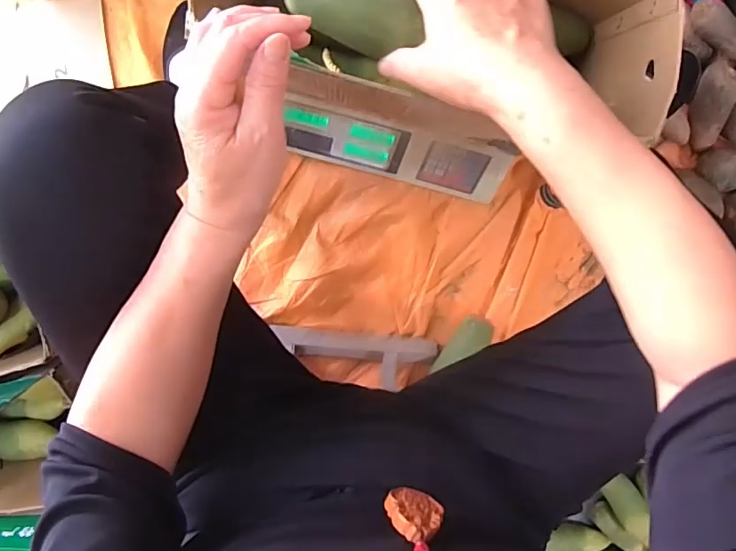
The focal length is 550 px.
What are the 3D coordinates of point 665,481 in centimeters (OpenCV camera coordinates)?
(15.0, 11.3, 24.0)

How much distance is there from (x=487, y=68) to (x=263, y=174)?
0.133m

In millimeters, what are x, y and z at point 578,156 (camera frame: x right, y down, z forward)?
(104, -59, 254)

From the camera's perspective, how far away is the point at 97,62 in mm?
670

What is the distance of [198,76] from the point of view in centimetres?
26.2

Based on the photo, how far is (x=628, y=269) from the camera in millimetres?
255

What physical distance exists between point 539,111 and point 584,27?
1.057ft

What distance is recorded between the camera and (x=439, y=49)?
287 mm

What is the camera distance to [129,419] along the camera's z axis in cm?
29.8

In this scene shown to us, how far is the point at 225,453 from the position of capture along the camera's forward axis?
0.403 m

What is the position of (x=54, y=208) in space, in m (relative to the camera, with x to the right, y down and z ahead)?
(-0.196, -0.035, 0.297)

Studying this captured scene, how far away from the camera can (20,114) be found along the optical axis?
0.934 feet

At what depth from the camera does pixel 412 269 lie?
742 millimetres

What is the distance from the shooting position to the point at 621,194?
0.808 ft
